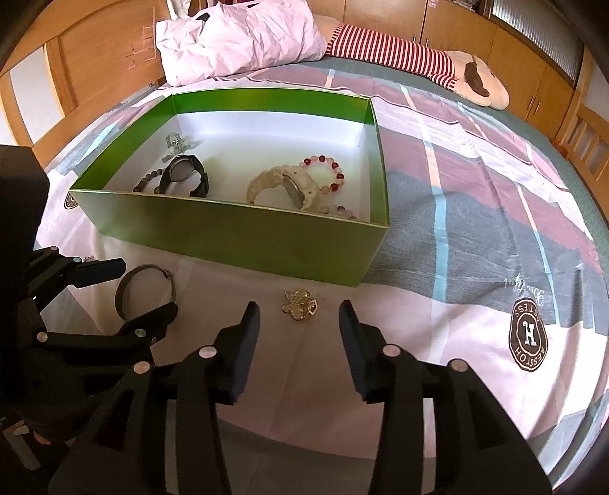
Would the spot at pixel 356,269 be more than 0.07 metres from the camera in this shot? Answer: yes
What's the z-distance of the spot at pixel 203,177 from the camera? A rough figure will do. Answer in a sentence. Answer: The distance from the camera to the spot at pixel 203,177 is 21 centimetres.
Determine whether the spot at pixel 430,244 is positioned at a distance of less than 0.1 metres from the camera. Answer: no
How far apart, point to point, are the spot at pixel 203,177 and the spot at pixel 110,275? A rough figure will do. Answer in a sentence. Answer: Measured point to point, the spot at pixel 203,177 and the spot at pixel 110,275 are 13 centimetres apart.
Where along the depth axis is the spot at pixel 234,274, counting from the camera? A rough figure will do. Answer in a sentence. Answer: The spot at pixel 234,274 lies at roughly 18 centimetres from the camera.
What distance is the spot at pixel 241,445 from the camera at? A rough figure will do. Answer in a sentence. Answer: From the viewpoint of this photo, the spot at pixel 241,445 is 11 centimetres away.
